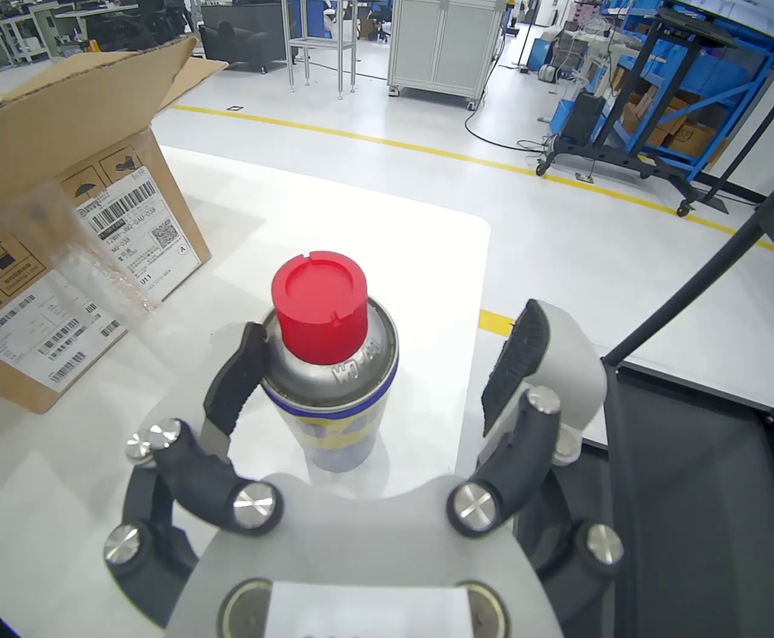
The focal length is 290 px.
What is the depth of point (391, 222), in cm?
43.6
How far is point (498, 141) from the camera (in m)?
2.332
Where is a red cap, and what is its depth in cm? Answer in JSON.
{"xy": [318, 304], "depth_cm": 9.5}
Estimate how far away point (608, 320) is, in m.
1.198
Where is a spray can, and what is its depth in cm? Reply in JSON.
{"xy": [337, 387], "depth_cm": 11.1}
